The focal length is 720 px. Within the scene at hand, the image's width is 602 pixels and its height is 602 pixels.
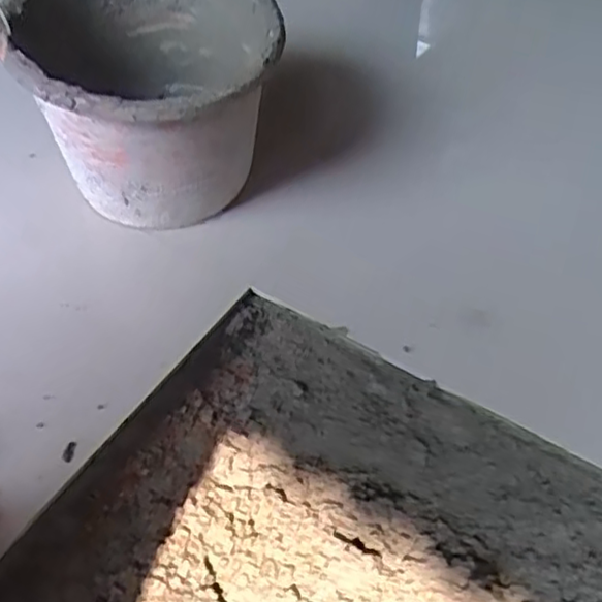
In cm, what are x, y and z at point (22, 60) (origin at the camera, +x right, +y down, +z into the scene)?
(-23.8, -20.5, 61.7)

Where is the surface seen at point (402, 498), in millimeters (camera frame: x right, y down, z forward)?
(83, 161, 593)

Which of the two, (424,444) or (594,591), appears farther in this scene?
(424,444)

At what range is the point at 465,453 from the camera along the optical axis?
24.42 inches

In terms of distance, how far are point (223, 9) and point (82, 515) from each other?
52.1 cm

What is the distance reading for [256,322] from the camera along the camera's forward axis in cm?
71.0

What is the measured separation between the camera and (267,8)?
0.697m

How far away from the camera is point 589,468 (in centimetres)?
60.2

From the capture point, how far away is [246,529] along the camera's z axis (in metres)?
0.573

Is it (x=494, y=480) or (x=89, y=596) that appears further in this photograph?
(x=494, y=480)

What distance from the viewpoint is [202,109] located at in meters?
0.609

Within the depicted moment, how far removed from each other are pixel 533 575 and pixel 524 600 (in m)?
0.021

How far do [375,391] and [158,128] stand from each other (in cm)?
29.8

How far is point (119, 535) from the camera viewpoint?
0.576m

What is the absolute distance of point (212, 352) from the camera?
0.686 meters

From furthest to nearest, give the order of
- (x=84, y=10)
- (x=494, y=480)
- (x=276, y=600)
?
1. (x=84, y=10)
2. (x=494, y=480)
3. (x=276, y=600)

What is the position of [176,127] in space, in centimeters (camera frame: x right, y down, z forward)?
(-10.6, -14.7, 61.2)

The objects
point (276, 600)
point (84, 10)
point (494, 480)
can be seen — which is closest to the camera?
point (276, 600)

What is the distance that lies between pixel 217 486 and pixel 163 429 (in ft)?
0.257

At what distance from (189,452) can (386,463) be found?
0.559ft

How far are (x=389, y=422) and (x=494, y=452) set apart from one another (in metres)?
0.092

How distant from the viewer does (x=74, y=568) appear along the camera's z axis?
559 millimetres

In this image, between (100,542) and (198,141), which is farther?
(198,141)
